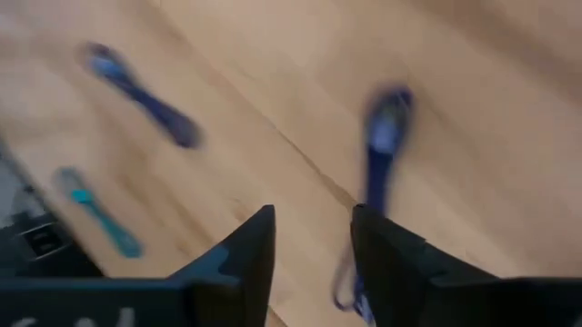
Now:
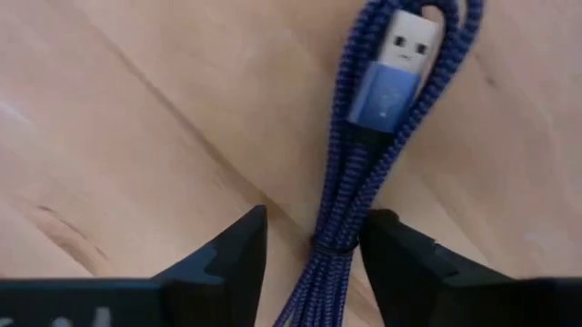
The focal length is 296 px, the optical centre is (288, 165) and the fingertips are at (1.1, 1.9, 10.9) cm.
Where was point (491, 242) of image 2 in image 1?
[473, 218]
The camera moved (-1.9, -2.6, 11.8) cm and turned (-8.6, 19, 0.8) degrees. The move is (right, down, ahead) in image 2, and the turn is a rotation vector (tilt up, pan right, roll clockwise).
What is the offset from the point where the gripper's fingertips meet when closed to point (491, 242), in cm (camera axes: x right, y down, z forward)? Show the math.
Match in image 1: (473, 218)
Lens distortion: small
Corrected for the turn = (473, 218) rotated by (8.6, -19, -0.8) degrees = (355, 167)
Disparity in x = 355 - 491 = -136 px
Pixels from centre = 355 - 288 = 67 px
Depth = (focal length * move right - pixels from centre * move ahead) / disparity = (296 * (-1.9) - 67 * 11.8) / (-136) = (-562.4 - 790.6) / (-136) = -1353 / (-136) = 9.9 cm
Right of the camera = (x - centre x) * depth / focal length = (491 - 288) * 9.9 / 296 = 6.8 cm
Down from the camera = (y - centre y) * depth / focal length = (242 - 165) * 9.9 / 296 = 2.6 cm
From the fingertips = (right, down, depth) - fingertips = (6.8, 2.6, 9.9) - (1.1, 1.9, 10.9) = (5.7, 0.7, -1.0) cm
Between the fingers? no
